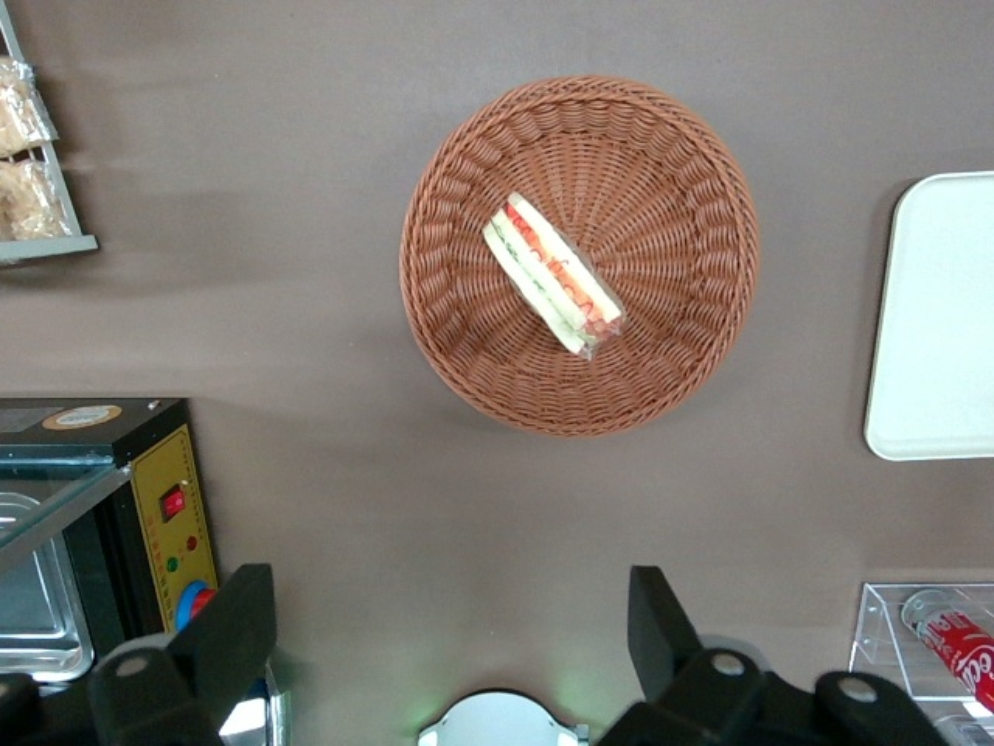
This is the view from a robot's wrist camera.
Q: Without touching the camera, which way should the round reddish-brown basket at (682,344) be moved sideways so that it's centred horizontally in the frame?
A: left
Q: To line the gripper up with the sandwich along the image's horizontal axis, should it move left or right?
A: right
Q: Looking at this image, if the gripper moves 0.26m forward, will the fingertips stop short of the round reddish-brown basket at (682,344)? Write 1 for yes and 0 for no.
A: 1
